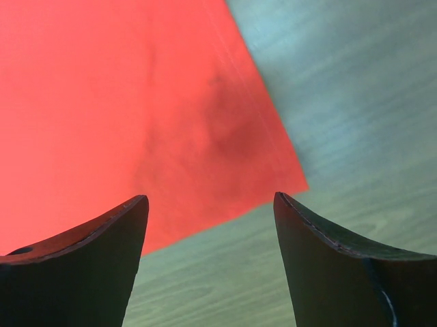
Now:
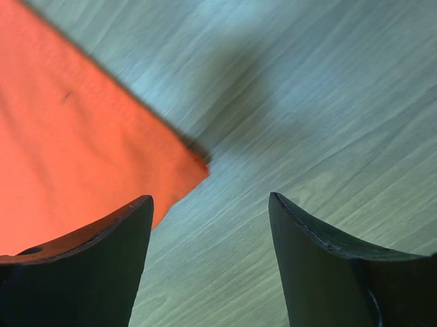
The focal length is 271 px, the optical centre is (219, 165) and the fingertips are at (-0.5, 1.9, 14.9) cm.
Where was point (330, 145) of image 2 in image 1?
[421, 185]
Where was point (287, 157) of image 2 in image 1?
[379, 186]
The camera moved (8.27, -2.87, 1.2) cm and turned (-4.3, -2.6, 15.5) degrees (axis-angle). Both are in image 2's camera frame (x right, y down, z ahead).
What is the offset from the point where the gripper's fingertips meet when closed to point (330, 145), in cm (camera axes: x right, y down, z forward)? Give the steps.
Match in image 1: (421, 185)
Lens distortion: small
Without the rotation = (421, 185) rotated by (4.3, 2.6, -15.5) degrees = (437, 107)
Disparity in x = 437 − 330 = 107 px
Pixels from centre = 437 − 219 = 218 px
Depth = (focal length × move right − pixels from centre × move ahead) ÷ disparity = (271 × 8.27 − 218 × 1.2) ÷ 107 = (2241.17 − 261.6) ÷ 107 = 1979.57 ÷ 107 = 18.5 cm
Right of the camera = (x − centre x) × depth ÷ focal length = (330 − 219) × 18.5 ÷ 271 = 7.6 cm
Down from the camera = (y − centre y) × depth ÷ focal length = (145 − 165) × 18.5 ÷ 271 = -1.4 cm
Offset = (right, down, depth) − fingertips = (7.6, -1.4, 18.5) − (-0.5, 1.9, 14.9) = (8.1, -3.3, 3.6) cm
Between the fingers? no
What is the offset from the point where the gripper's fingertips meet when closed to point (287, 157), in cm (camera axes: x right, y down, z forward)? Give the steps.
Match in image 1: (379, 186)
Lens distortion: small
Without the rotation = (379, 186) rotated by (4.3, 2.6, -15.5) degrees = (393, 120)
Disparity in x = 393 − 287 = 106 px
Pixels from centre = 393 − 219 = 174 px
Depth = (focal length × move right − pixels from centre × move ahead) ÷ disparity = (271 × 8.27 − 174 × 1.2) ÷ 106 = (2241.17 − 208.8) ÷ 106 = 2032.37 ÷ 106 = 19.2 cm
Right of the camera = (x − centre x) × depth ÷ focal length = (287 − 219) × 19.2 ÷ 271 = 4.8 cm
Down from the camera = (y − centre y) × depth ÷ focal length = (157 − 165) × 19.2 ÷ 271 = -0.6 cm
Offset = (right, down, depth) − fingertips = (4.8, -0.6, 19.2) − (-0.5, 1.9, 14.9) = (5.3, -2.5, 4.3) cm
Between the fingers? no
